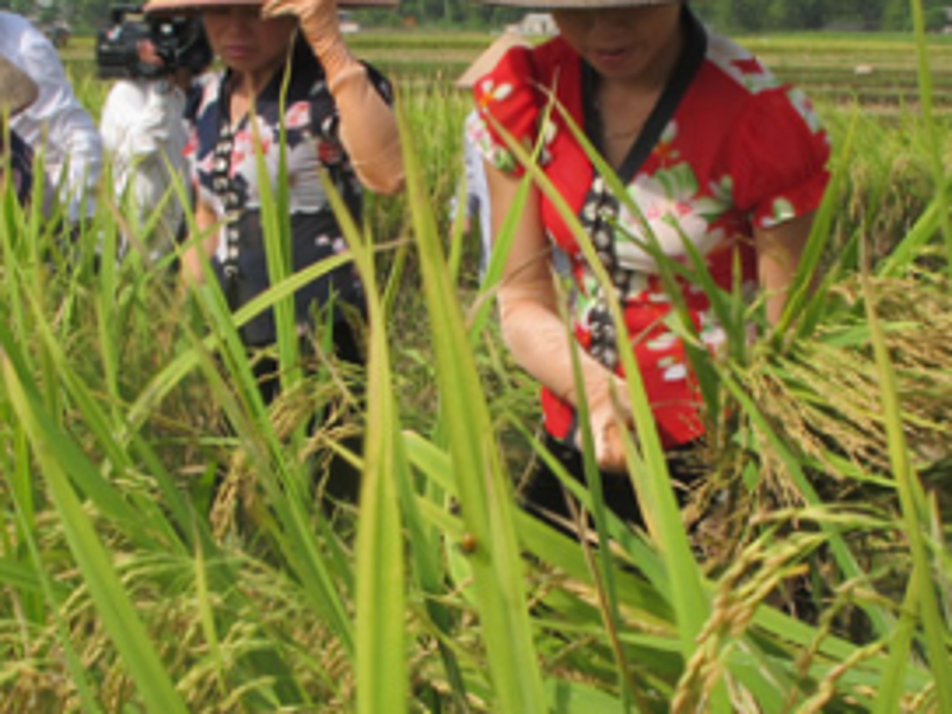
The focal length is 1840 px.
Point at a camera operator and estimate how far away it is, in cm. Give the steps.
Location: (148, 124)
Endpoints: (148, 19), (152, 257)
Size in pixels = √((152 − 148)² + (257 − 19)²) = 238 px
Actual size ≈ 40.4 cm
Distance from the camera = focal length × actual size / size in pixels = 1840 × 40.4 / 238 = 312.3 cm
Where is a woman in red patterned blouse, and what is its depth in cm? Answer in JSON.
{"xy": [628, 141], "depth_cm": 213.2}
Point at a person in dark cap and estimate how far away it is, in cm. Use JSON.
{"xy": [29, 57], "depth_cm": 356.8}
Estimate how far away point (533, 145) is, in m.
2.08
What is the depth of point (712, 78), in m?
2.11
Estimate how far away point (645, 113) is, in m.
2.14
